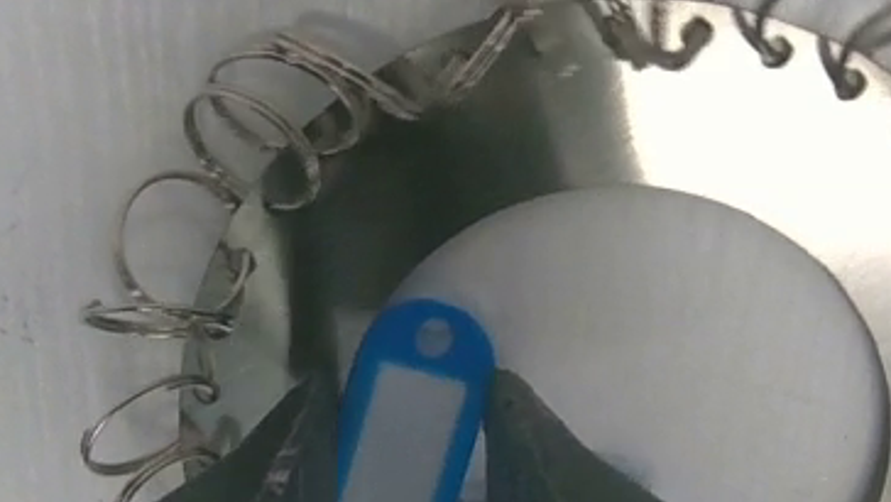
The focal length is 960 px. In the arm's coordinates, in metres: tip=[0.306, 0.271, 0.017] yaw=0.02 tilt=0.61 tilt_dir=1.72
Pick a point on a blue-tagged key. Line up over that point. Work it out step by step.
Blue-tagged key: pixel (412, 407)
Going straight down, the gripper lands at: (410, 392)
Offset right in the image ≈ 0.001 m
Offset up in the image ≈ 0.000 m
Image right, in the arm's axes = (cos(yaw), sin(yaw)) = (cos(0.02), sin(0.02)) = (1.000, 0.020)
Image up, in the arm's axes = (-sin(yaw), cos(yaw)) = (-0.020, 1.000)
Move = offset right · image right + offset up · image up = 0.001 · (1.000, 0.020) + 0.000 · (-0.020, 1.000) = (0.001, 0.000) m
Target = tip + move = (0.306, 0.271) + (0.001, 0.000) = (0.307, 0.271) m
Length of the move = √(0.001² + 0.000²) = 0.001 m
Lined up to begin with (within 0.02 m)? 0.001 < 0.02, so yes
